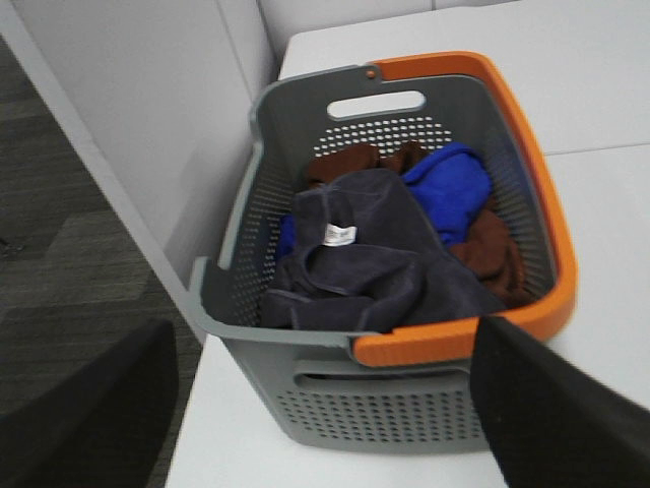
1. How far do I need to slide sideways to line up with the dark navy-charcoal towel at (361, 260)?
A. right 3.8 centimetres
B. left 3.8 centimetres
A.
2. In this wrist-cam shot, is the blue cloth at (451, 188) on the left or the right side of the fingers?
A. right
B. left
A.
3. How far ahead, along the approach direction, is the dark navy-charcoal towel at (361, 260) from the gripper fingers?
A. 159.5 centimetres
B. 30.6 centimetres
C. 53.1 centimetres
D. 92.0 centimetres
B.
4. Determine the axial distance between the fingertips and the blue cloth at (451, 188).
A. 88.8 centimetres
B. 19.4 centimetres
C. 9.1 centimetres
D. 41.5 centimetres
D.
